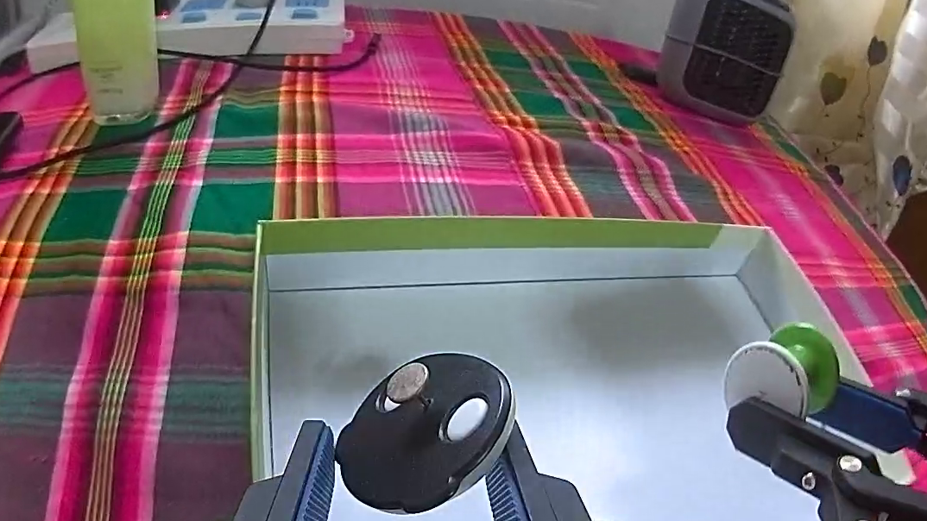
- Should the robot plan a wider path for the grey heater than for the black round disc?
- Yes
- To move the grey heater away from the middle of the image, do I slide it right or left?
- Right
- If this photo were mirrored left to right, would the grey heater end up on the right half?
- No
- Suppose each object is pasted where the other one was. Is the power strip now to the left or right of the black round disc?
- Right
- Suppose the black round disc and the power strip swapped spots. In the image, which side of the power strip would the black round disc then be on: left or right?
- Left
- Should the robot plan a narrower path for the grey heater than for the black round disc?
- No
